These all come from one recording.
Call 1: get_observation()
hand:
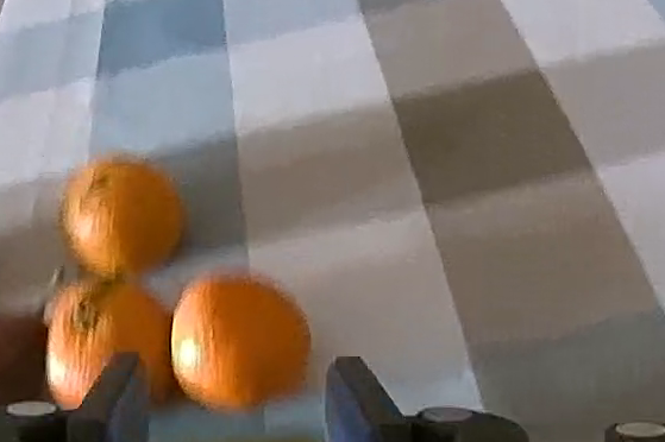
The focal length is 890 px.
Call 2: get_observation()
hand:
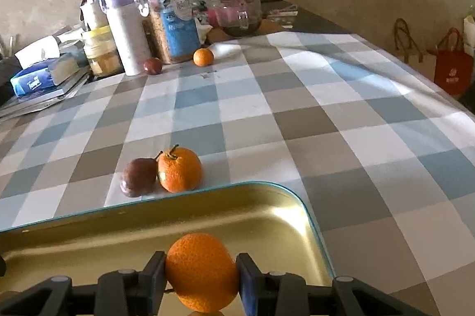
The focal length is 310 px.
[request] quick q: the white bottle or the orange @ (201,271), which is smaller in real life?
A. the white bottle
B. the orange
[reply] B
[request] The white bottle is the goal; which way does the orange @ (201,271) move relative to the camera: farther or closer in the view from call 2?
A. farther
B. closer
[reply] A
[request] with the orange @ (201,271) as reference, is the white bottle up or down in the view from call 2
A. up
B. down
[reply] A
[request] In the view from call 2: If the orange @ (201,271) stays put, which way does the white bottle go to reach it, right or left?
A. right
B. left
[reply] A
